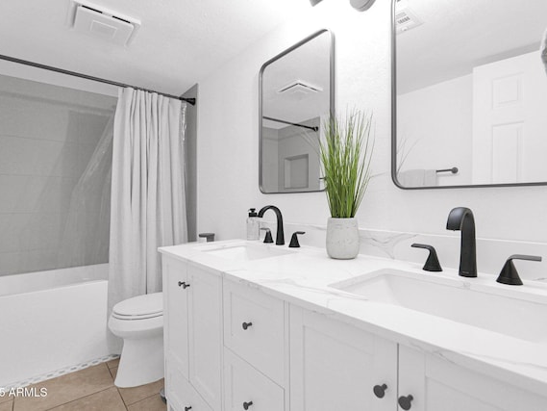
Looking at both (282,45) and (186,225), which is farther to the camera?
(186,225)

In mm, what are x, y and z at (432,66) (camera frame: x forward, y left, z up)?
(1051, -581, 505)

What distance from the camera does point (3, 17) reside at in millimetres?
1725

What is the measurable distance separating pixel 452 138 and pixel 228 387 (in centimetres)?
115

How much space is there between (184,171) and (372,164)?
193 centimetres

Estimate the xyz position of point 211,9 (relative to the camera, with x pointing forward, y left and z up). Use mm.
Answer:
(1620, 337, 1068)

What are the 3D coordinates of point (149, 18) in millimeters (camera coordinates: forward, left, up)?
(1710, 704, 1063)

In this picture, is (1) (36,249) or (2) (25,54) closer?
(2) (25,54)

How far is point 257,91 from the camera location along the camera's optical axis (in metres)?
1.89

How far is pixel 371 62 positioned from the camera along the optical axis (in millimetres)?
1238

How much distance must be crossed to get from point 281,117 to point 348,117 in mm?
482

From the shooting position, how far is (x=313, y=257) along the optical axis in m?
1.21

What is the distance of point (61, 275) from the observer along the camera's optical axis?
101 inches

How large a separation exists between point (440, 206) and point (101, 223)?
106 inches

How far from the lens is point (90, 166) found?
2616 mm

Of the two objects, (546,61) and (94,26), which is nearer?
(546,61)

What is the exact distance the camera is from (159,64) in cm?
225

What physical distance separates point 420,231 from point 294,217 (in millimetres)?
690

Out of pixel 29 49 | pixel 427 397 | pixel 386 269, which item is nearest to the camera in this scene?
pixel 427 397

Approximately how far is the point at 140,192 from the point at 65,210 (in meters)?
0.79

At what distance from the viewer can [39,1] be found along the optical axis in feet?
5.18

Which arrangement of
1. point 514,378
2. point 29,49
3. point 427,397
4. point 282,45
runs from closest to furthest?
point 514,378 < point 427,397 < point 282,45 < point 29,49

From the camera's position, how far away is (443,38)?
1023 mm
